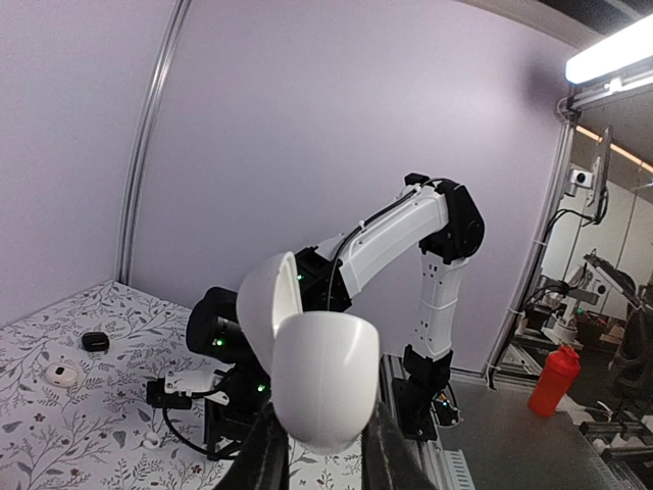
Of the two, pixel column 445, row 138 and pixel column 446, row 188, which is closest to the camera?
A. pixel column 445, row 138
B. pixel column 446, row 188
B
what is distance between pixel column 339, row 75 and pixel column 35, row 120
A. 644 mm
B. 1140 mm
A
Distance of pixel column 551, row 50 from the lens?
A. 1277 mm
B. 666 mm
B
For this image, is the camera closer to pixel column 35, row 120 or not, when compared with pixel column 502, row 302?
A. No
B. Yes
B
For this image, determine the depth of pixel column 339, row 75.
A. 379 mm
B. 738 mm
B
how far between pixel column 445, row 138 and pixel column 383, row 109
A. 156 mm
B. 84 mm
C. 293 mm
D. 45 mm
A
